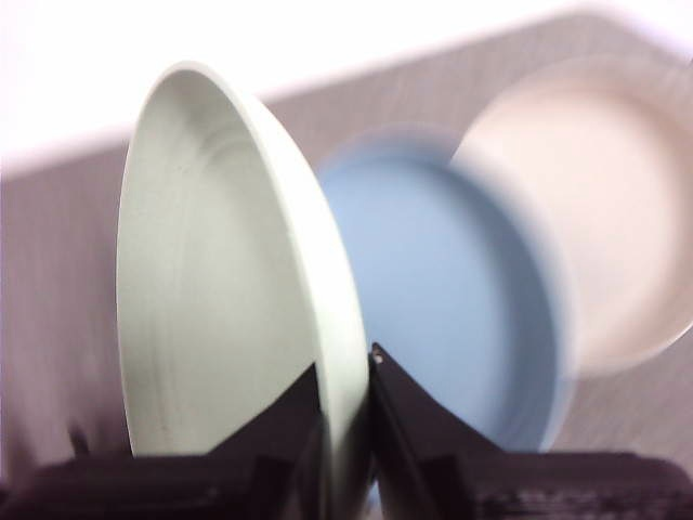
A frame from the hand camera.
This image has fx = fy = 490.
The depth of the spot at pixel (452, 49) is 25.0 in.
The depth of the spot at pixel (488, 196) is 9.4 in.
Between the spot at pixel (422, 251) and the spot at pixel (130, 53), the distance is 14.2 in.
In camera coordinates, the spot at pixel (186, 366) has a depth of 8.9 in.
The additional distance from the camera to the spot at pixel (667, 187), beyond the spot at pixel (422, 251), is 1.9 in.
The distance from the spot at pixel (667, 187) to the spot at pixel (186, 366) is 12.5 in.
